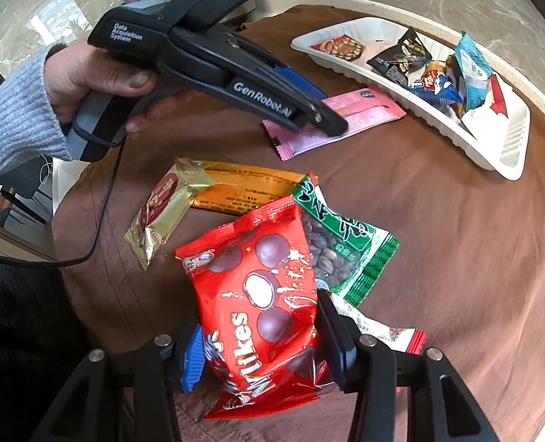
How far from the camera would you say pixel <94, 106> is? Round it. 9 centimetres
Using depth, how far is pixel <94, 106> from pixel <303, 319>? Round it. 15 centimetres
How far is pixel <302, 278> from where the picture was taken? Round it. 10 centimetres
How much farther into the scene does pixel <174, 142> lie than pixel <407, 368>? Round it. 15 centimetres
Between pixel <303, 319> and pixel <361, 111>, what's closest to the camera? Pixel <303, 319>
